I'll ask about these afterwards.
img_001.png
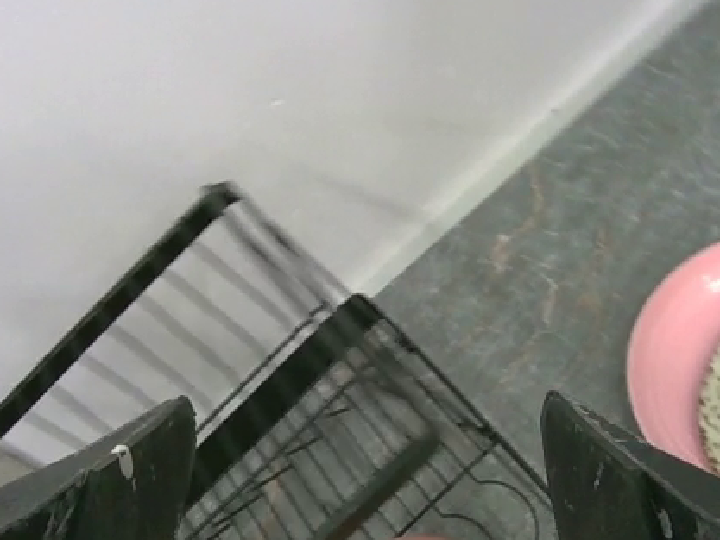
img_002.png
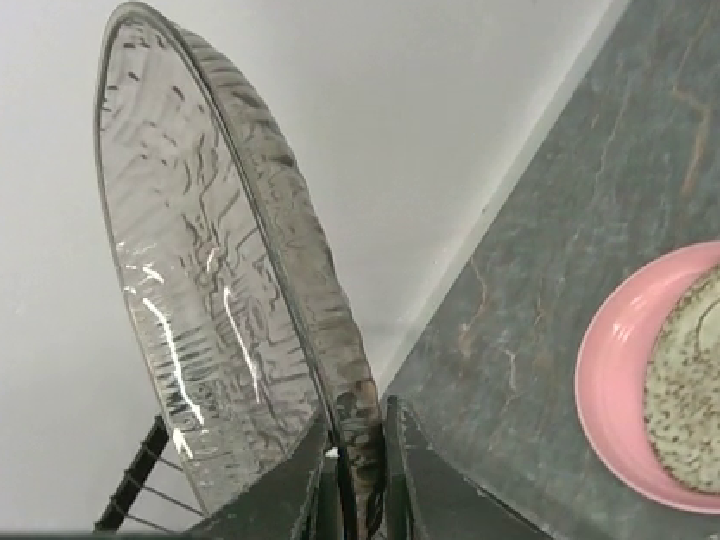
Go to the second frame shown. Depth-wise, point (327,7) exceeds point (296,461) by 0.453 meters.
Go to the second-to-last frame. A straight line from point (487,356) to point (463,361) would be 0.020 meters long.
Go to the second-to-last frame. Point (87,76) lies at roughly 0.402 meters from the camera.
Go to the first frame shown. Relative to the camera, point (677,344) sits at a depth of 0.460 meters.
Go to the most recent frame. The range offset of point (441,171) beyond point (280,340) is 0.491 meters.
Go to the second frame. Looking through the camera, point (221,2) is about 0.509 meters away.
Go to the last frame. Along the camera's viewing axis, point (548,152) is 0.681 meters out.
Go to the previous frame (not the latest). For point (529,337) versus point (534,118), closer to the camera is point (529,337).
